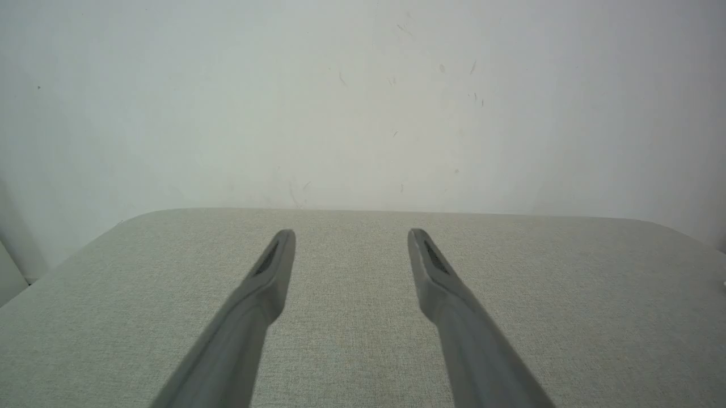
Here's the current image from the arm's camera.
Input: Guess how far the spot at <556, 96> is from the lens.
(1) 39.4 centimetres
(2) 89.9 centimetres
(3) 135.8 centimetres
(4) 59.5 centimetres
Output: (4)
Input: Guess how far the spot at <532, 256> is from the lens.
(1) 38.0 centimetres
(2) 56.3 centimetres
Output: (1)
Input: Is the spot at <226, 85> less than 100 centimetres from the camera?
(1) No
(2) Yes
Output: (2)
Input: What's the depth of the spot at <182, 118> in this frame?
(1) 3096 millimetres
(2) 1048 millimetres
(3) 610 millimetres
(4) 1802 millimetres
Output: (3)
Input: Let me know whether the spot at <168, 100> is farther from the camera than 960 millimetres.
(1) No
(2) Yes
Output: (1)
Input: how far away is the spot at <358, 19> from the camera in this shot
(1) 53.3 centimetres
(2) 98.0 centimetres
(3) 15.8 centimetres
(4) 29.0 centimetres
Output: (1)
